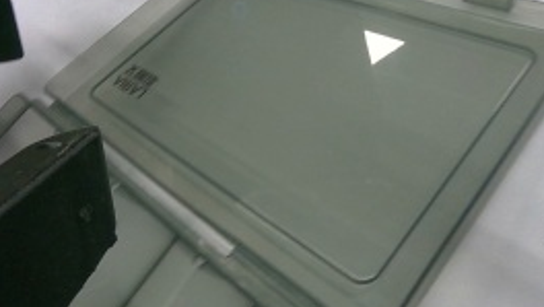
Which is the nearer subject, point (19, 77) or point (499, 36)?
point (499, 36)

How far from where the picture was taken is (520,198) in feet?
0.457

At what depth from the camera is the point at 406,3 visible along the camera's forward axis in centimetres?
19.8

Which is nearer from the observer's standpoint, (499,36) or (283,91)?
(499,36)

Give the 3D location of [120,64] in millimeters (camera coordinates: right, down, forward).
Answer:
(-83, -49, 253)

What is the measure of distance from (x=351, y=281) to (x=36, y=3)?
1.092ft

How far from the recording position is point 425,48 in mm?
182

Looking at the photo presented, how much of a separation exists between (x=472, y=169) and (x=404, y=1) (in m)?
0.091

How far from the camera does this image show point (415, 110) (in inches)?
6.73

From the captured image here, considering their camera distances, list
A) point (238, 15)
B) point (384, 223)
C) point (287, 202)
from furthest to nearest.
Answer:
1. point (238, 15)
2. point (287, 202)
3. point (384, 223)

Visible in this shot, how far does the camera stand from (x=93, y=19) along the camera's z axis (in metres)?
0.307

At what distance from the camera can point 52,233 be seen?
0.213 ft

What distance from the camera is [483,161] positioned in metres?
0.150

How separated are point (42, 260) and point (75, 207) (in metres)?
0.010

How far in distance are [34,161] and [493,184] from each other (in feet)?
0.439

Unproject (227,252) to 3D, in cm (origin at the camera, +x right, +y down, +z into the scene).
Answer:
(-1.7, 3.8, 17.5)

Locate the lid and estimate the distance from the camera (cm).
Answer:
(328, 99), 19.1 cm

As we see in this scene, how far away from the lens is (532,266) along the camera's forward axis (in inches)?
5.07
